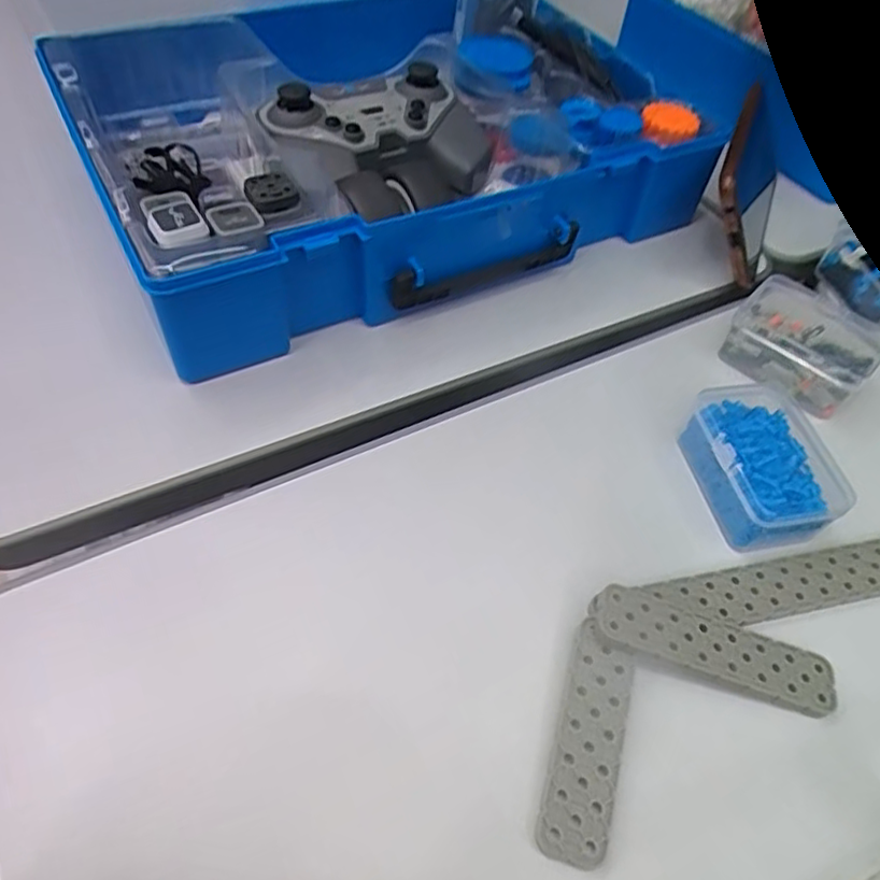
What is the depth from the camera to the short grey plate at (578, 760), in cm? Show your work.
Edge pixels: (591, 619), (551, 859)
Real size across the line of sight ≈ 9.2 cm
Size in the image = √((591 - 551)² + (859 - 619)²) = 243 px
Focal length ≈ 680 px
Depth = focal length · real size / size in the image = 680 · 9.2 / 243 = 25.7 cm
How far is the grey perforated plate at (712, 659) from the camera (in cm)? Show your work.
Edge pixels: (589, 605), (836, 695)
Real size across the line of sight ≈ 10.8 cm
Size in the image = √((836 - 589)² + (695 - 605)²) = 263 px
Depth = focal length · real size / size in the image = 680 · 10.8 / 263 = 27.9 cm
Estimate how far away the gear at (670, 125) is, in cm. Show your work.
Edge pixels: (642, 122), (701, 122)
Real size across the line of sight ≈ 3.8 cm
Size in the image = 701 - 642 = 59 px
Depth = focal length · real size / size in the image = 680 · 3.8 / 59 = 43.8 cm
